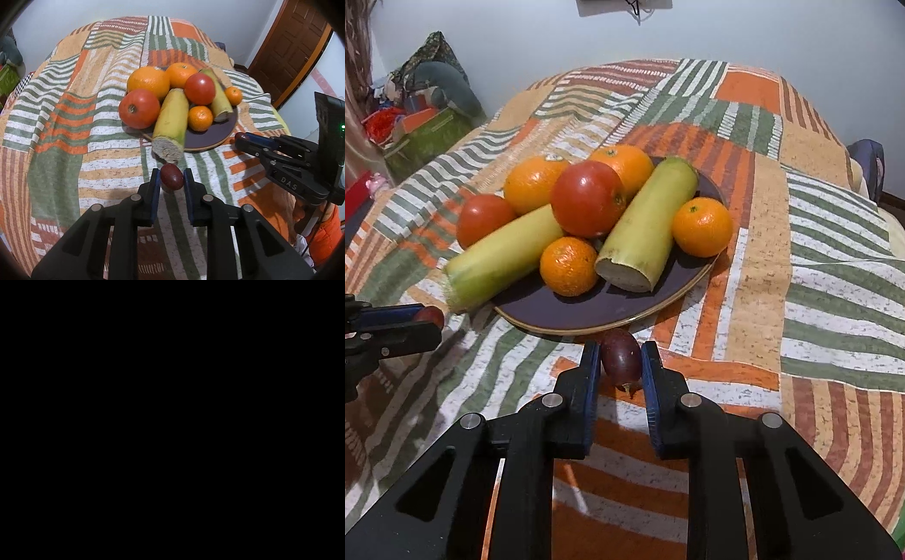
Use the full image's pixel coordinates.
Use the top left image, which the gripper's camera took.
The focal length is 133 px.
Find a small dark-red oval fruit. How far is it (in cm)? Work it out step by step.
Location: (172, 179)
Endpoints: (169, 163), (174, 191)
Size in the image = √((174 − 169)² + (191 − 163)²) = 28 px
True size ≈ 2.5 cm
Distance = focal length × true size / size in the image = 133 × 2.5 / 28 = 11.9 cm
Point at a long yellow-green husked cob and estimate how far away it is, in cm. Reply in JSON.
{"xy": [171, 127], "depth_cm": 13.3}
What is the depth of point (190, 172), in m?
0.111
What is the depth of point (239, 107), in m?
0.232
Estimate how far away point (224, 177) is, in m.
0.155
